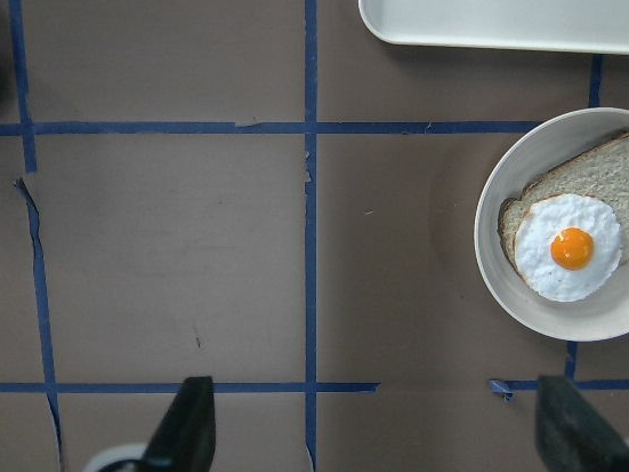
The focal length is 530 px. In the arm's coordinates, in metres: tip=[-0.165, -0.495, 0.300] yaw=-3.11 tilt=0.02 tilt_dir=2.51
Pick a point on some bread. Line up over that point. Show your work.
Bread: pixel (612, 172)
Where the gripper would land: (340, 221)
Gap right in the image ≈ 0.226 m
Gap up in the image ≈ 0.039 m
Image right, in the arm's axes = (cos(yaw), sin(yaw)) = (cos(-3.11), sin(-3.11)) = (-1.000, -0.032)
Image up, in the arm's axes = (-sin(yaw), cos(yaw)) = (0.032, -1.000)
Move = gap right · image right + gap up · image up = 0.226 · (-1.000, -0.032) + 0.039 · (0.032, -1.000) = (-0.225, -0.046) m
Goal = tip + move = (-0.165, -0.495) + (-0.225, -0.046) = (-0.390, -0.541) m
Length of the move = √((-0.225)² + (-0.046)²) = 0.230 m
Lined up already (within 0.02 m)? 0.230 ≥ 0.02, so no
